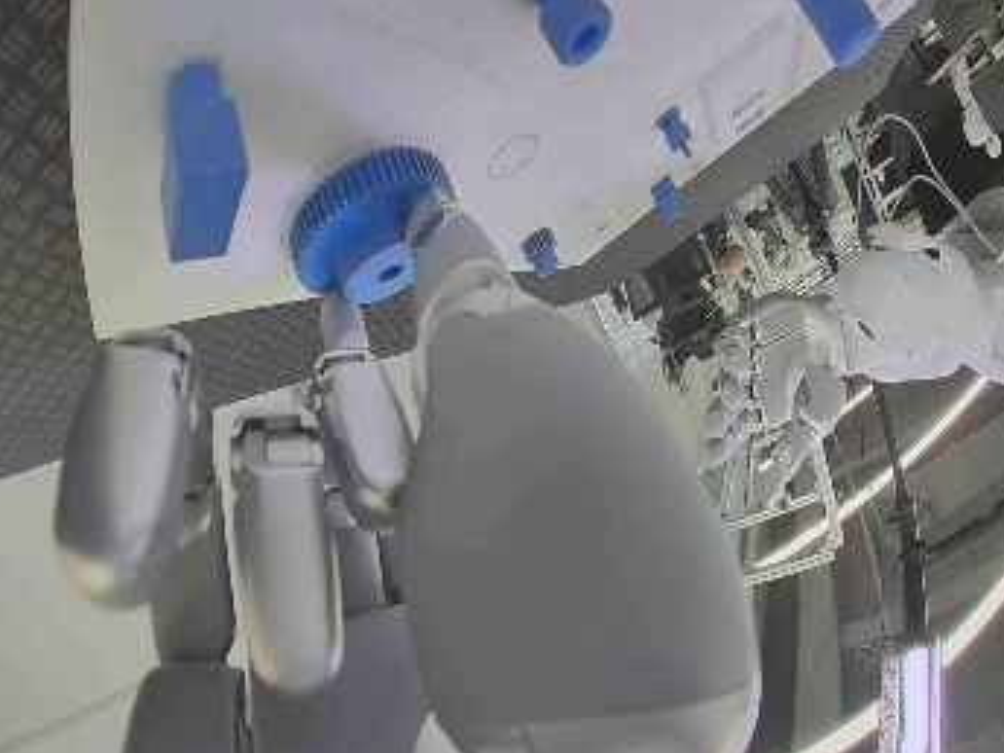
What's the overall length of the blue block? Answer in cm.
It measures roughly 3.3 cm.

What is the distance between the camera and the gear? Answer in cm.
Depth: 12.4 cm.

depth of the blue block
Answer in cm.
Looks like 5.6 cm.

